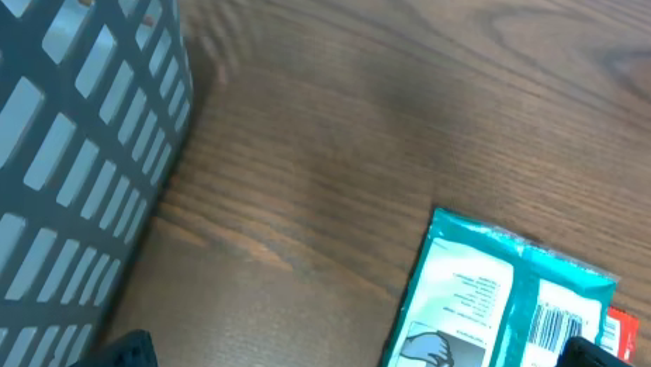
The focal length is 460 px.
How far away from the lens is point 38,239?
170 millimetres

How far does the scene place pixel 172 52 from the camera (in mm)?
241

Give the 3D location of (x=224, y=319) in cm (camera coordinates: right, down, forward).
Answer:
(-6.5, 8.9, 30.2)

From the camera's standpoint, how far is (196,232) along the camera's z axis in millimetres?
320

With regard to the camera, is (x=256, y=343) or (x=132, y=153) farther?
(x=256, y=343)

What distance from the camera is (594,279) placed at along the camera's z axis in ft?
0.999

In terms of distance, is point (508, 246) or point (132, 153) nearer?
point (132, 153)

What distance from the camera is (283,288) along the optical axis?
1.014ft

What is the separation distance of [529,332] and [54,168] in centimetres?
27.9

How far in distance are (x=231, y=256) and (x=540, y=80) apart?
28.4 cm

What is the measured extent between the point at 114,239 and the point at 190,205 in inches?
3.33

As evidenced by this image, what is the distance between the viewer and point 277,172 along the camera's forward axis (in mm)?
336

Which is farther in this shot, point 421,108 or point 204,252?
point 421,108

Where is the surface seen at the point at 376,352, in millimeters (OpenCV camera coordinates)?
(34, 112, 298)

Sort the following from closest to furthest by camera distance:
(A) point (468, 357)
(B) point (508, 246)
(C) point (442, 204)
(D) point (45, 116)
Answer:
(D) point (45, 116) < (A) point (468, 357) < (B) point (508, 246) < (C) point (442, 204)

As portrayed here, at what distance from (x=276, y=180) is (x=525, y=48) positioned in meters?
0.239

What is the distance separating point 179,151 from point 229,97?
55 mm

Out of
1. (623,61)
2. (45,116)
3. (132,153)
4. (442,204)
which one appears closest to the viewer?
(45,116)

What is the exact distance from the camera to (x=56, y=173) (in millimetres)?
168

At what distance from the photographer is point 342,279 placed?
313 millimetres

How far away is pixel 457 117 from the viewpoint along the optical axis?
0.356 metres

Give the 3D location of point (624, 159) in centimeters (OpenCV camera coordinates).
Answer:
(24.3, -2.0, 35.1)

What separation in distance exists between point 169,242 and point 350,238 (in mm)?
123
